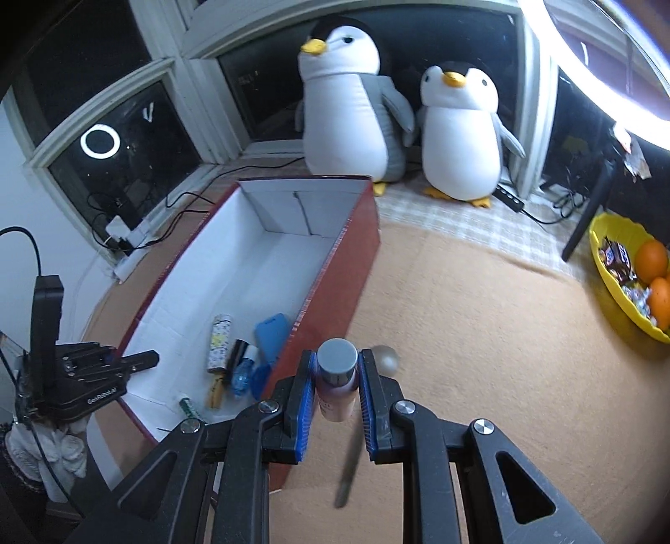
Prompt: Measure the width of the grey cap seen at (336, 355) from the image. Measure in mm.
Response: 16 millimeters

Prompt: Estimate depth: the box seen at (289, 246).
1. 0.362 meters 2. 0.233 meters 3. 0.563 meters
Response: 1. 0.362 meters

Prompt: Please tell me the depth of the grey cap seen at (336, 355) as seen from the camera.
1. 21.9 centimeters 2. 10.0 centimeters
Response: 2. 10.0 centimeters

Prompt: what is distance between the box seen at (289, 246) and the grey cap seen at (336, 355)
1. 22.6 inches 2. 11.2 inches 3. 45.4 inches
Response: 2. 11.2 inches

